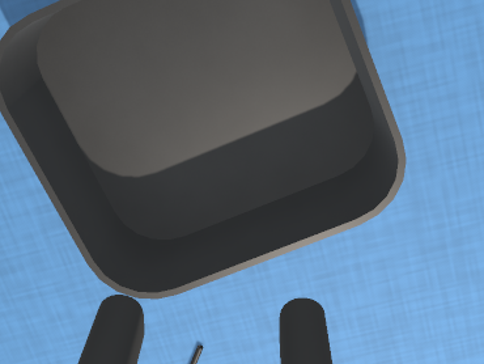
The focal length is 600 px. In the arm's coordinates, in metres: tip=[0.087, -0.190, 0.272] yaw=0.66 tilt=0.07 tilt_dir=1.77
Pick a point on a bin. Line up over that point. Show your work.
Bin: pixel (203, 109)
Spot straight below the gripper: (226, 107)
Error right in the picture ≈ -0.012 m
Error up in the picture ≈ -0.001 m
Picture right, in the arm's axes = (cos(yaw), sin(yaw)) = (cos(0.66), sin(0.66)) = (0.790, 0.613)
Picture up, in the arm's axes = (-sin(yaw), cos(yaw)) = (-0.613, 0.790)
Move = error right × picture right + error up × picture up = -0.012 × (0.790, 0.613) + (-0.001) × (-0.613, 0.790) = (-0.009, -0.008) m
New position = tip + move = (0.087, -0.190) + (-0.009, -0.008) = (0.078, -0.198) m
Length of the move = √((-0.009)² + (-0.008)²) = 0.012 m
Lined up before the move (within 0.02 m)? 0.012 < 0.02, so yes
